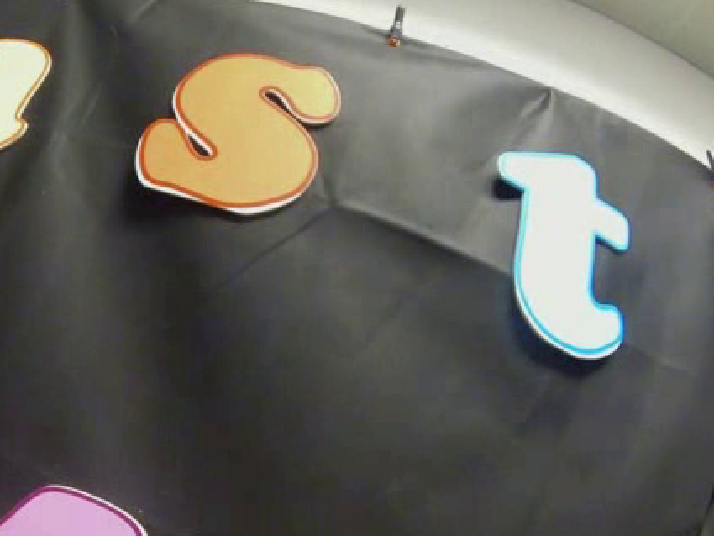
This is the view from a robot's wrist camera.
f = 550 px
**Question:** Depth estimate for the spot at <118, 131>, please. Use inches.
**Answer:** 19.4 inches

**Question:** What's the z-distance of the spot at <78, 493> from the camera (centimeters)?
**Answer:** 35.5 centimeters

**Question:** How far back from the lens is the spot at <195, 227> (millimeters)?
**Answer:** 451 millimeters

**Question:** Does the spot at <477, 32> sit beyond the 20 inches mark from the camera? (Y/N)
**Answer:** Y

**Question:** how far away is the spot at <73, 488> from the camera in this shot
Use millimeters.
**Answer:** 357 millimeters

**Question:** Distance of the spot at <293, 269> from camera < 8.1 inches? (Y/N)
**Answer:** N

